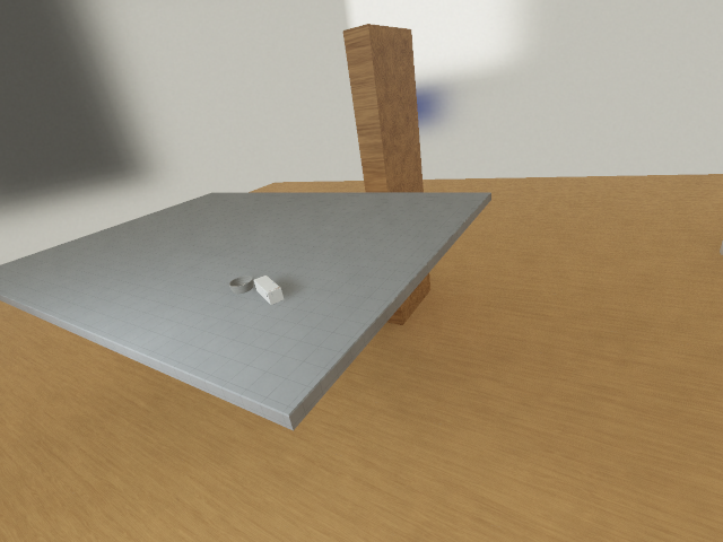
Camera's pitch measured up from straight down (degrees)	65°
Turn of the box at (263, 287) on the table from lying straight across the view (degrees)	57°
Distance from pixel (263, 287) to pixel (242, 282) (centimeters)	12.5 cm
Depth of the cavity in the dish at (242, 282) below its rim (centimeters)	1.6 cm
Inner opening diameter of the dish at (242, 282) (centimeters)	5.2 cm
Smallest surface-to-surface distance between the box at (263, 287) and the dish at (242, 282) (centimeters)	1.8 cm
